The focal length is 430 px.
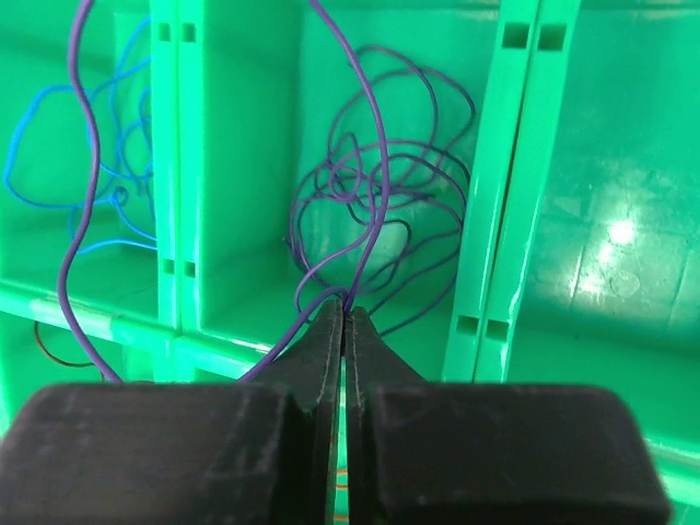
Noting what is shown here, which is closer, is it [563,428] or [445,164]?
[563,428]

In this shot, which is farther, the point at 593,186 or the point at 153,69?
the point at 593,186

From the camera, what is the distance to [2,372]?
22.2cm

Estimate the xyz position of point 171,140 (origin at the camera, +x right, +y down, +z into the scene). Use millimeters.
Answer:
(-69, -47, 164)

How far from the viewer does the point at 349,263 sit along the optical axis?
0.762ft

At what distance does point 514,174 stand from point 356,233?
11.0 cm

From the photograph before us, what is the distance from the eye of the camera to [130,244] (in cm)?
25.8

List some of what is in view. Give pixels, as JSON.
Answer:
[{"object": "purple cable", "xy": [372, 186]}]

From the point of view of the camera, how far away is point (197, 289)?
0.175m

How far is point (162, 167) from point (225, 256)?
4.4cm

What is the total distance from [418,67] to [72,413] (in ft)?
0.673

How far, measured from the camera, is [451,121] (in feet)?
0.661

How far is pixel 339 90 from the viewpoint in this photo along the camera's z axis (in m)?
0.216

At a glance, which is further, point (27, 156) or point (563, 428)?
point (27, 156)

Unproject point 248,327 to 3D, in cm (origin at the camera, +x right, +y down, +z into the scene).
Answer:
(-4.4, 2.8, 18.2)

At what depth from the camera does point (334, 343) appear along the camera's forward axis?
0.341ft

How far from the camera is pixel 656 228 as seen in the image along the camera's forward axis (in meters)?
0.186

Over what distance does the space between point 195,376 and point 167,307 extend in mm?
31
